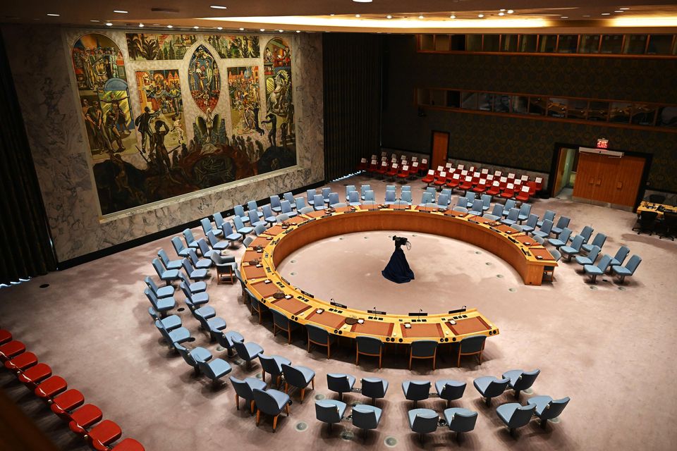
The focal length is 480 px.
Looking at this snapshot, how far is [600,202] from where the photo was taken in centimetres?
1703

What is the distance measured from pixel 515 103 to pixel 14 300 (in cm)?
1697

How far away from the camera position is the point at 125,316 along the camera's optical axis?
10.5 meters

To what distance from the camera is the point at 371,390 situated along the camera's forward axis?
7578 millimetres

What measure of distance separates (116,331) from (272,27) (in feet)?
29.2

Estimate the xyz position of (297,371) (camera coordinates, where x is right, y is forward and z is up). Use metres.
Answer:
(-0.66, 7.72, -2.35)

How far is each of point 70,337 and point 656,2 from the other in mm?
10853

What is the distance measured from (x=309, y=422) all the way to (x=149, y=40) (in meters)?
10.9

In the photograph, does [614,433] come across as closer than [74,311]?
Yes

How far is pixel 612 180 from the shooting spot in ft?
54.3

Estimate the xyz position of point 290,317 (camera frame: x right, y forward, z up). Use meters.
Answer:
(-0.91, 9.23, -1.76)

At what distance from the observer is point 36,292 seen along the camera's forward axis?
11.4 m

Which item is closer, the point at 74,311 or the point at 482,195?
the point at 74,311

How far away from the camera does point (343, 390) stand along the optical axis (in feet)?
25.3

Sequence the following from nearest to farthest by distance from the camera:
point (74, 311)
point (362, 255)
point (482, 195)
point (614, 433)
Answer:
point (614, 433) < point (74, 311) < point (362, 255) < point (482, 195)

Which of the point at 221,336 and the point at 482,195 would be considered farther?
the point at 482,195

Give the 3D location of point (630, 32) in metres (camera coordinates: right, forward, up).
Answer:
(6.52, 10.75, 4.30)

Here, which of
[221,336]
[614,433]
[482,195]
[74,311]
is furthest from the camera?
[482,195]

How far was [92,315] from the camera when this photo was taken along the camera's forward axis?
10.5m

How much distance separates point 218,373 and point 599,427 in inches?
242

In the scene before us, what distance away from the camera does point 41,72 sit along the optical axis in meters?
11.3

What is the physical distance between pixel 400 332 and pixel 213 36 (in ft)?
35.1

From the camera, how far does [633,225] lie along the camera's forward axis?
1520cm
